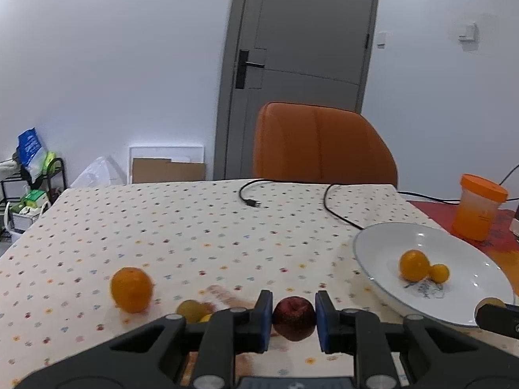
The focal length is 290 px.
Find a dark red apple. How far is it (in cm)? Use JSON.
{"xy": [294, 312], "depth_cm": 12.4}
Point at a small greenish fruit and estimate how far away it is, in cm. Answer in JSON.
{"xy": [190, 309], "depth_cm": 22.2}
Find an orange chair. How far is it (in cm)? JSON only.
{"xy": [322, 142], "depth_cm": 77.6}
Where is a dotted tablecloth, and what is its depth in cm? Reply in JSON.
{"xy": [180, 233], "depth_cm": 36.3}
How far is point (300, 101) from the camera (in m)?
1.65
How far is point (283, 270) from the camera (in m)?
0.32
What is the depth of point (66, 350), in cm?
17.1
